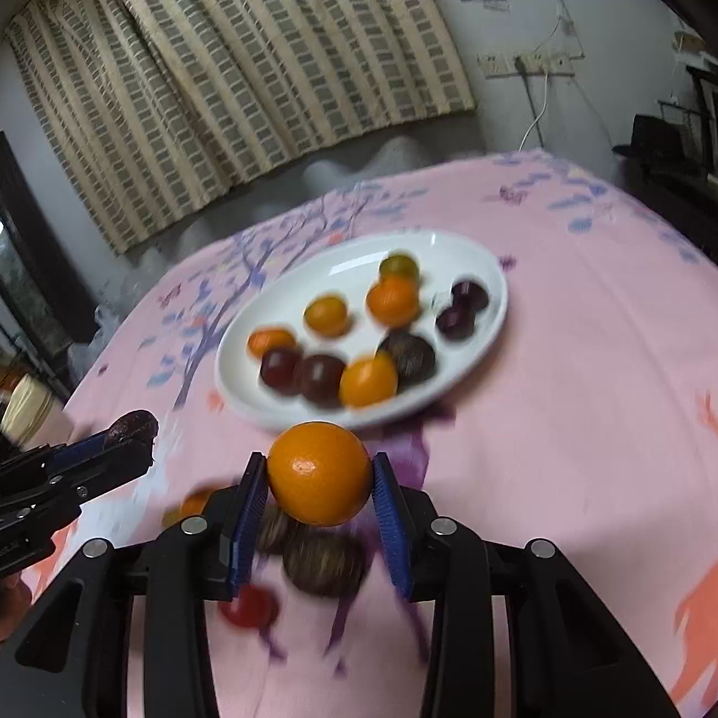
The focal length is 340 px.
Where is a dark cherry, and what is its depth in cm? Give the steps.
Position in the image: (279, 362)
Endpoints: (277, 392), (281, 347)
Size in pixels = √((281 − 277)² + (392 − 347)²) = 45 px
Physical size ≈ 3.3 cm
Distance = focal length × physical size ÷ size in pixels = 340 × 3.3 ÷ 45 = 24.9 cm
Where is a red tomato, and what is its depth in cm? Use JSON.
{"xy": [255, 607], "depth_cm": 14.2}
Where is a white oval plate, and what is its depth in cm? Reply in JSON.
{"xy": [347, 270], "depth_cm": 36.2}
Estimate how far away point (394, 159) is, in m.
0.897
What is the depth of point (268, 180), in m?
0.999
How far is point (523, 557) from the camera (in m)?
0.066
